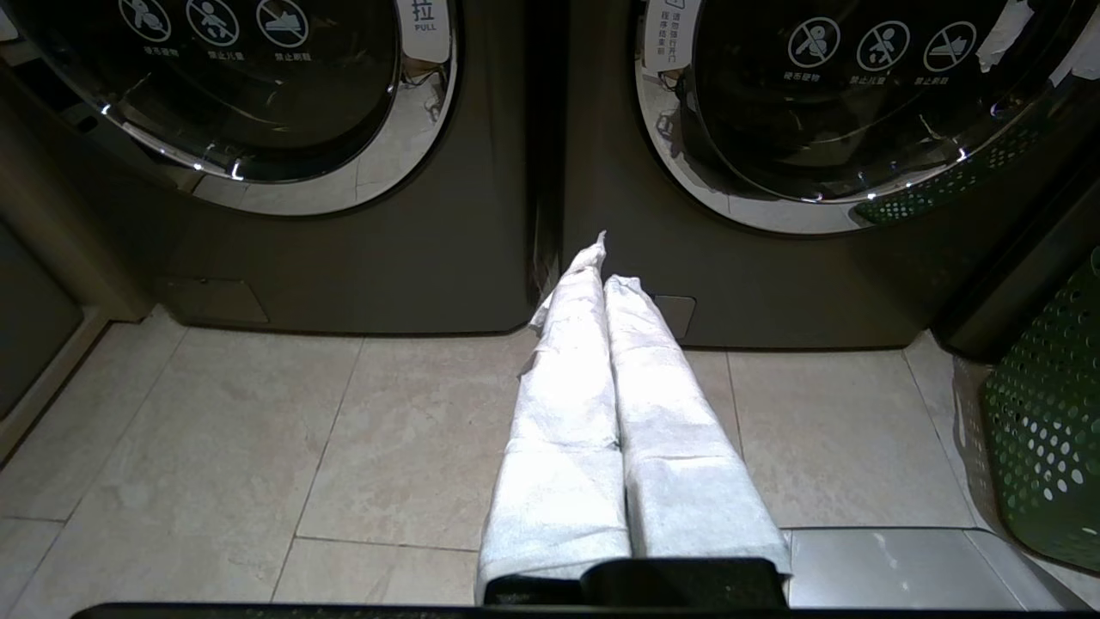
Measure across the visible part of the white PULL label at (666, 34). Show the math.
Real size ≈ 5.2 cm
Edge pixels: (644, 34), (692, 36)
Size in pixels = √((692 − 644)² + (36 − 34)²) = 48 px
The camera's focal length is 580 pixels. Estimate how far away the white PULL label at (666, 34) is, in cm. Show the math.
Distance from the camera = focal length × real size / size in pixels = 580 × 5.2 / 48 = 62.8 cm
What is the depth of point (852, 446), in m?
0.93
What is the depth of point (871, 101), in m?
0.68
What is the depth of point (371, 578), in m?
0.80
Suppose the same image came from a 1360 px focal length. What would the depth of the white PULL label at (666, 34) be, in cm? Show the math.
Distance from the camera = focal length × real size / size in pixels = 1360 × 5.2 / 48 = 147.3 cm
